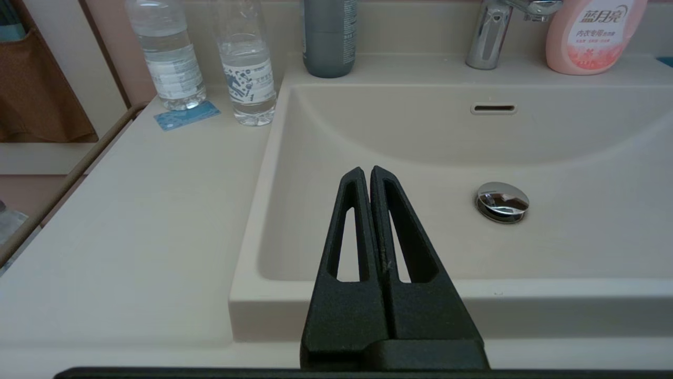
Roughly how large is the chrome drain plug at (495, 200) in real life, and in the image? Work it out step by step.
Physical size: about 6.3 cm
Opposite edges: (476, 194), (525, 210)
Apparent size = sqrt((525 - 476)^2 + (210 - 194)^2) = 52 px
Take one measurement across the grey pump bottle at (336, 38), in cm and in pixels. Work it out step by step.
Physical size: about 6.8 cm
Opposite edges: (303, 38), (355, 38)
Apparent size = 355 - 303 = 52 px
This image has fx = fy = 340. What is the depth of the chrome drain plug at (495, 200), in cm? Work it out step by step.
Depth = focal length * physical size / apparent size = 340 * 6.3 / 52 = 41.2 cm
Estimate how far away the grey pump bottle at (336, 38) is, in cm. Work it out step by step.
Depth = focal length * physical size / apparent size = 340 * 6.8 / 52 = 44.5 cm
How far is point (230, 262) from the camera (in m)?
0.307
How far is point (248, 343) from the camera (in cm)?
25.3
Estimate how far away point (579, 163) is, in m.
0.499
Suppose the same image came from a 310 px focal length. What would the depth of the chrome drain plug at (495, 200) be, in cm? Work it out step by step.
Depth = focal length * physical size / apparent size = 310 * 6.3 / 52 = 37.6 cm
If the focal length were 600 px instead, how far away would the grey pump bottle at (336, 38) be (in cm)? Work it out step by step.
Depth = focal length * physical size / apparent size = 600 * 6.8 / 52 = 78.5 cm
